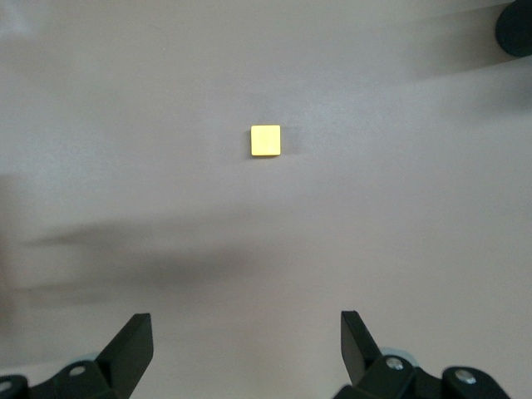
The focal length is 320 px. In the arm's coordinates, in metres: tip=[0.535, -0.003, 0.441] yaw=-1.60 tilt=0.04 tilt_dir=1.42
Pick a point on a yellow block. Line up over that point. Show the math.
Yellow block: at (264, 136)
Where the gripper would land: (269, 206)
Gap right in the picture ≈ -0.006 m
Gap up in the picture ≈ 0.126 m
Picture right, in the arm's axes = (cos(yaw), sin(yaw)) = (cos(-1.60), sin(-1.60)) = (-0.029, -1.000)
Picture up, in the arm's axes = (-sin(yaw), cos(yaw)) = (1.000, -0.029)
Move = gap right · picture right + gap up · picture up = -0.006 · (-0.029, -1.000) + 0.126 · (1.000, -0.029) = (0.126, 0.002) m
Target = tip + move = (0.535, -0.003) + (0.126, 0.002) = (0.661, -0.001) m
Length of the move = √(0.126² + 0.002²) = 0.126 m
Already lined up (within 0.02 m)? 0.126 ≥ 0.02, so no
